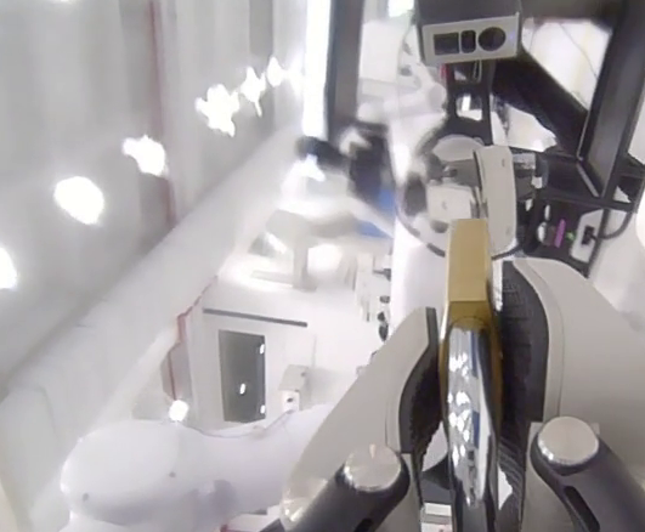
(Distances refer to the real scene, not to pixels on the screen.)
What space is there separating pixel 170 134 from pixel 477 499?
6000 mm

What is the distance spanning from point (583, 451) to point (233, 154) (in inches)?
256.34

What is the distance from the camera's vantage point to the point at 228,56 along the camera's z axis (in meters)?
6.12

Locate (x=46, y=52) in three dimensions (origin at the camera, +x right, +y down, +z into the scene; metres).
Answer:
(-1.856, -1.438, 4.669)

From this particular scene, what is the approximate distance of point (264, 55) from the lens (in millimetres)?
6350

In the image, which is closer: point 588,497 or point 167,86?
point 588,497

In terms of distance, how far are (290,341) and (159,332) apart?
115.3 centimetres

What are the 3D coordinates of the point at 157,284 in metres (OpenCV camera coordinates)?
(-1.445, 0.200, 5.699)

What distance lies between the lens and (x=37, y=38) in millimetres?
4581

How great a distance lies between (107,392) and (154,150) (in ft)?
6.95

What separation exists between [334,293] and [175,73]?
7.710 feet

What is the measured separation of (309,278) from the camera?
6004mm

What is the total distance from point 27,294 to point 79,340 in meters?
0.57

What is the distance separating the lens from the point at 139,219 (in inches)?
225.34

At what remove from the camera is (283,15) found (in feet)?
20.44

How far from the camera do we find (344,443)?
0.312ft

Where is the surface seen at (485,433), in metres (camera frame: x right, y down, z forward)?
(0.026, 0.028, 0.092)

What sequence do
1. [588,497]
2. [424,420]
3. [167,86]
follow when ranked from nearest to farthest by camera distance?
1. [588,497]
2. [424,420]
3. [167,86]

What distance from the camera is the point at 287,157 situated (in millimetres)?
6521

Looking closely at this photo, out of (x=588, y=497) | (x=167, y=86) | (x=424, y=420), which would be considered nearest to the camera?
(x=588, y=497)

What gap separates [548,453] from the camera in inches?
3.11
